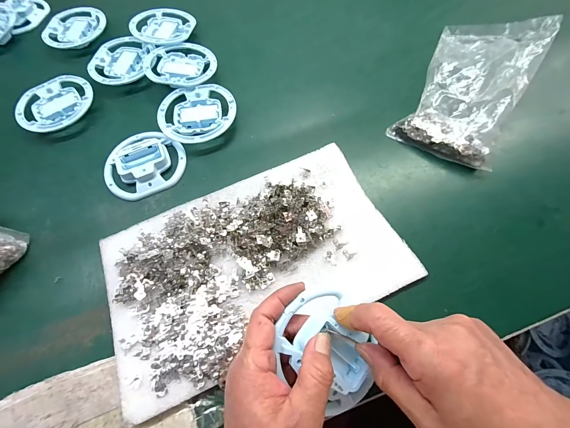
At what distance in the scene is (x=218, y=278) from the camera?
0.988ft

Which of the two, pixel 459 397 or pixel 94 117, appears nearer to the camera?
pixel 459 397

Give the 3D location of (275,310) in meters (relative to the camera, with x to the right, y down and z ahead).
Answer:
(-0.008, 0.078, 0.238)

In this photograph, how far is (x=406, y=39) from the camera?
0.49 metres

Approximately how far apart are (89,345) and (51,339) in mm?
55

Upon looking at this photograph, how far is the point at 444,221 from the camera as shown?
348mm

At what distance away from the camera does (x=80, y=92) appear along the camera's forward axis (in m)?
0.42

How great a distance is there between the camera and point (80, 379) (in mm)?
270

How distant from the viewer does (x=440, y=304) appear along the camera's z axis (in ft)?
1.00

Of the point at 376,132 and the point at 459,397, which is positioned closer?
the point at 459,397

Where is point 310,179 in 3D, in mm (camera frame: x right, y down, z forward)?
(30, -43, 354)

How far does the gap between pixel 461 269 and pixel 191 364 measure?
293 millimetres

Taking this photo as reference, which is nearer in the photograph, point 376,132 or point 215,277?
point 215,277

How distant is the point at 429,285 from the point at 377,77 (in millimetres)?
313

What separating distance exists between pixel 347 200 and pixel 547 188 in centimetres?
25.3

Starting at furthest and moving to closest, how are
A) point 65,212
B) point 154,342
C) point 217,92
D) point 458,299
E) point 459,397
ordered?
point 217,92 → point 65,212 → point 458,299 → point 154,342 → point 459,397

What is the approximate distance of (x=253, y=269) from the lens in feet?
0.98

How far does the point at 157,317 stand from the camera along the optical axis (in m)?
0.28

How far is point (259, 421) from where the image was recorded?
0.19 m

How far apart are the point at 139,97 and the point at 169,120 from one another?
10.0cm

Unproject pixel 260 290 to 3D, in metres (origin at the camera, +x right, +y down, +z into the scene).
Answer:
(-0.026, 0.078, 0.300)

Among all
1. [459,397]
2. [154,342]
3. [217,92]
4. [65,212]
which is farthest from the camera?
[217,92]

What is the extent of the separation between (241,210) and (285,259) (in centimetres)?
7.5
